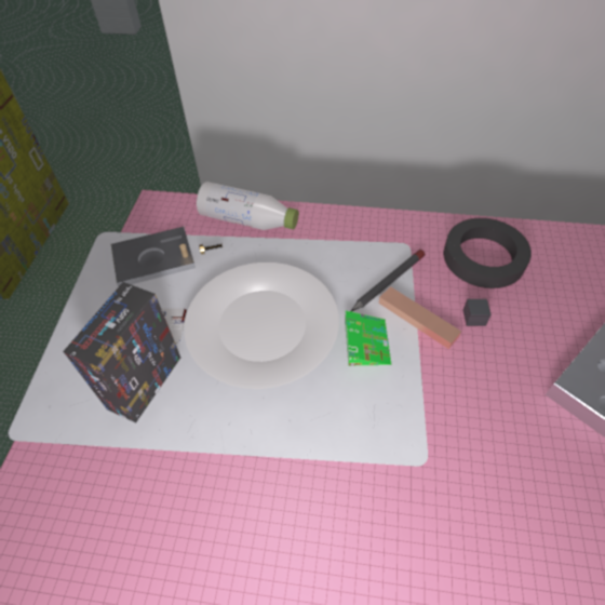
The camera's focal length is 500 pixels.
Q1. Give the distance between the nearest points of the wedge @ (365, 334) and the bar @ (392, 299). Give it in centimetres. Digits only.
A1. 1.5

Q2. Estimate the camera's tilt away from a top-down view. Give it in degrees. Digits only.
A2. 38

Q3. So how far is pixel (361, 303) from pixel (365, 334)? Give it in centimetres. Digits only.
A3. 4.9

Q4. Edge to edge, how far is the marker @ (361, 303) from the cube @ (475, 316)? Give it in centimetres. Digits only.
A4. 9.1

